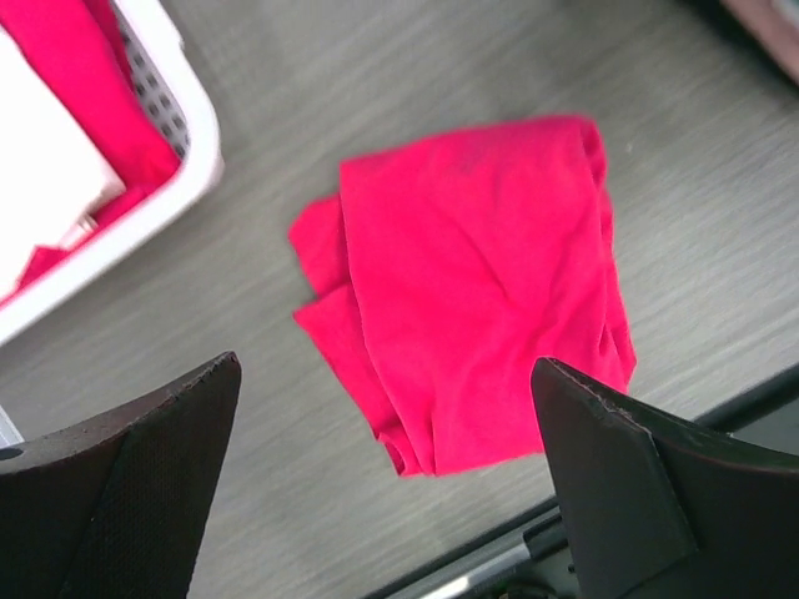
(1) 440 millimetres wide hole, the red cloth located at column 456, row 261 pass or not
Solution: yes
(2) Say the depth of the red cloth located at column 456, row 261. Don't use digits.
Solution: two hundred eighty-eight millimetres
(3) i need the depth for the white basket
Don't use digits.
Solution: two hundred twenty-four millimetres
(4) Work out how far the white basket located at column 176, row 102 is from the red cloth located at column 456, row 261. Don't use digits.
Solution: one hundred sixty-five millimetres
